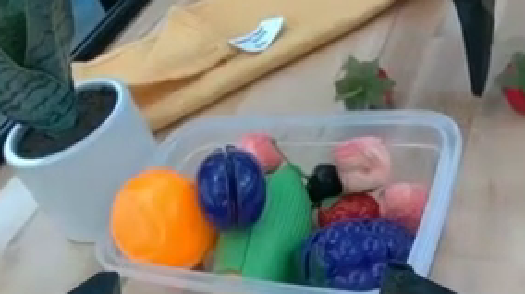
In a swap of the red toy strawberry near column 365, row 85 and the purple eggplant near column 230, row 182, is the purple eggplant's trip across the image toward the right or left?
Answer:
Right.
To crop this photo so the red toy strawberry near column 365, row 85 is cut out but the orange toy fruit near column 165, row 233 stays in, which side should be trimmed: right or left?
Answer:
Right.
